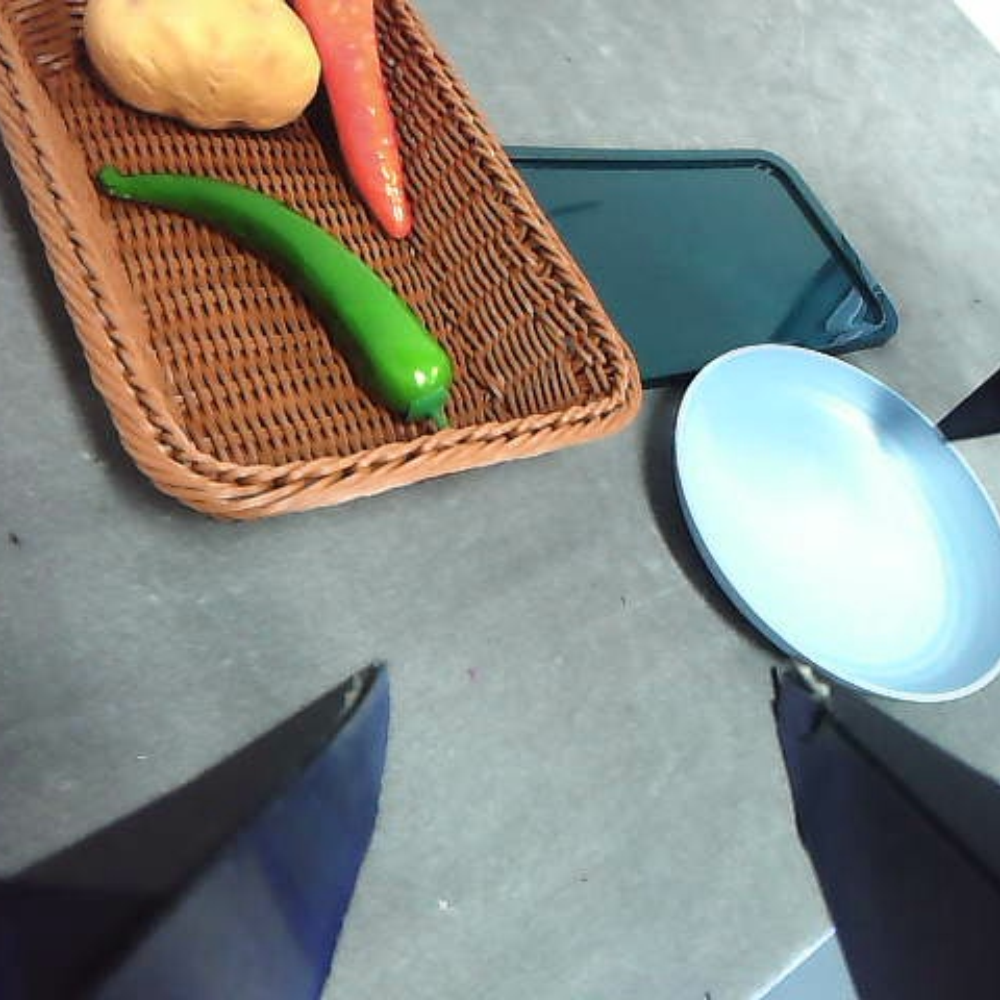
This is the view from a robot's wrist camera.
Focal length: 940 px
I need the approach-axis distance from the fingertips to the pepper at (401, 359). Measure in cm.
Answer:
24.1
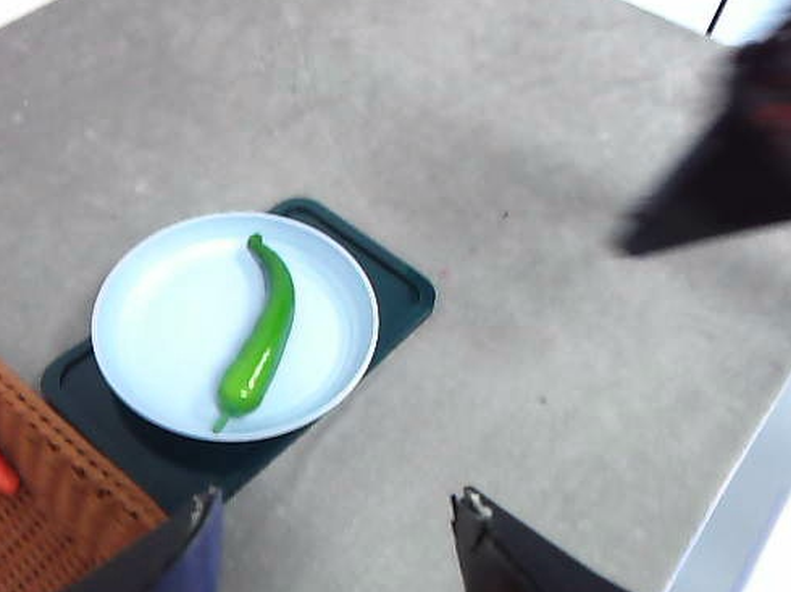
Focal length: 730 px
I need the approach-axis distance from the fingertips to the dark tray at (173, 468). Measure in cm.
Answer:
30.9
